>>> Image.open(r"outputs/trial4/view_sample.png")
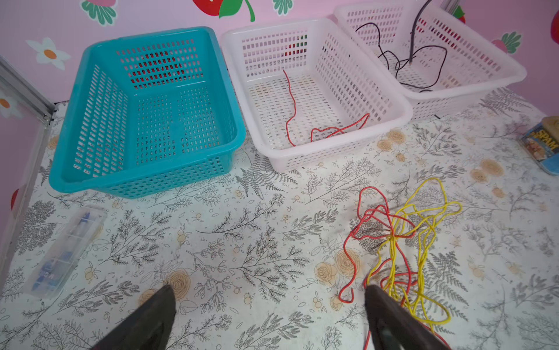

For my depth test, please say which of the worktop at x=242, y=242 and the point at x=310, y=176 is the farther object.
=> the point at x=310, y=176
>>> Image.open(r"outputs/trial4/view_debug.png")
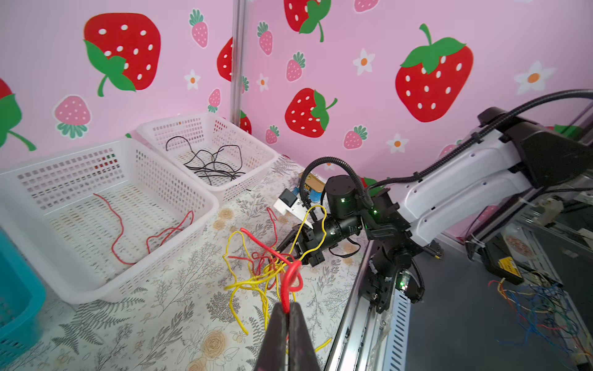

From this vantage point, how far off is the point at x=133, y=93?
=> 59.0 cm
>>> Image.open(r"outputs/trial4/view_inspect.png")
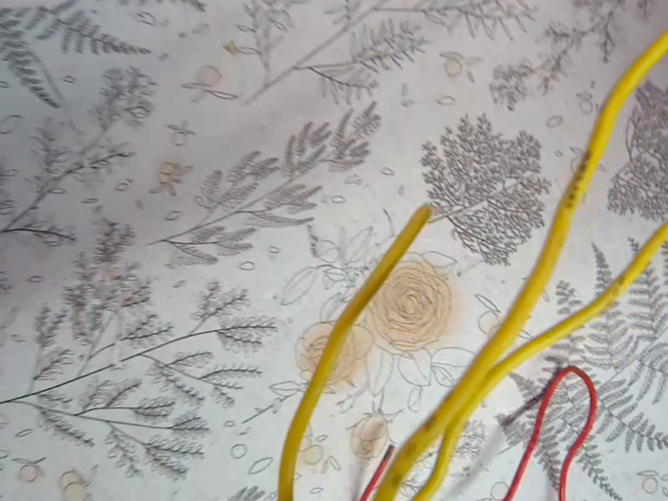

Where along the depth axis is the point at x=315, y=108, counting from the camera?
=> 24.0 cm
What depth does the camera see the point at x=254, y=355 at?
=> 24.1 cm
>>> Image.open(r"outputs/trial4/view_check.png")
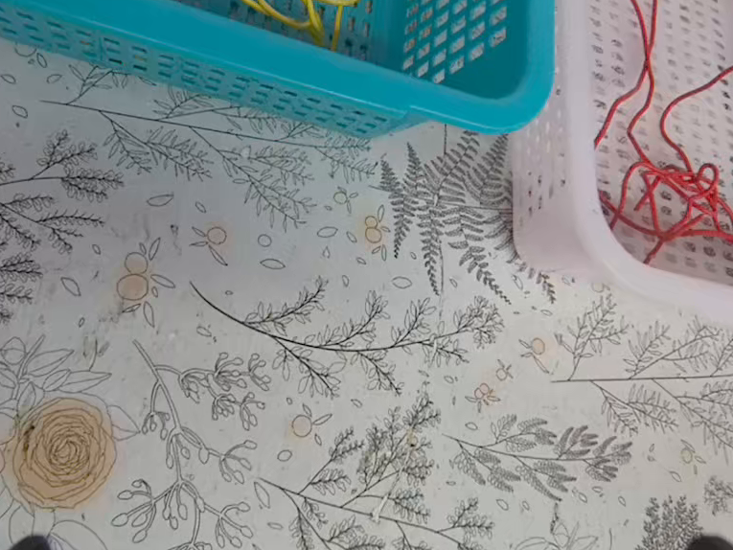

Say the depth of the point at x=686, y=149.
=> 41.4 cm
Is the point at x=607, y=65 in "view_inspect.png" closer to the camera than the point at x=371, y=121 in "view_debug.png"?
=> yes
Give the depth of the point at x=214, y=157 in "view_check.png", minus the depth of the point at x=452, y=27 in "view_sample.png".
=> -15.1 cm
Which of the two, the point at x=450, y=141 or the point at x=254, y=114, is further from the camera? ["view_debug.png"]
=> the point at x=254, y=114
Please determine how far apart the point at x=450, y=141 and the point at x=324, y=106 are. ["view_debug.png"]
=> 40.1 cm
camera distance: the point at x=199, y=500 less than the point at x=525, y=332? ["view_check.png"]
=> yes
